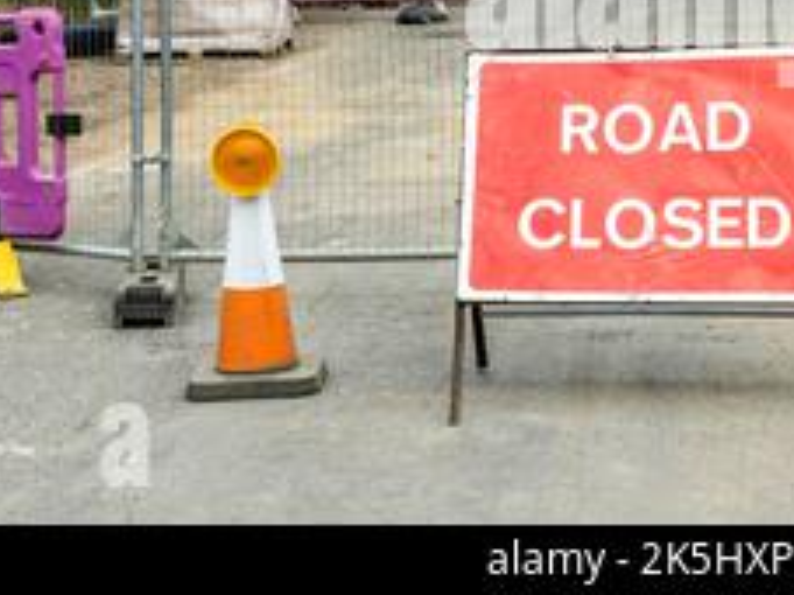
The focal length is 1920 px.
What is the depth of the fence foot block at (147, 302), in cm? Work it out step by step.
Edge pixels: (113, 298), (182, 298)
Physical span ≈ 28.5 cm
Apparent span = 182 − 113 = 69 px
Distance = focal length × physical span / apparent span = 1920 × 28.5 / 69 = 793.0 cm
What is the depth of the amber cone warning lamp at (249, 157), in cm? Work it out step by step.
Edge pixels: (244, 124), (244, 198)
Physical span ≈ 26.7 cm
Apparent span = 198 − 124 = 74 px
Distance = focal length × physical span / apparent span = 1920 × 26.7 / 74 = 692.8 cm
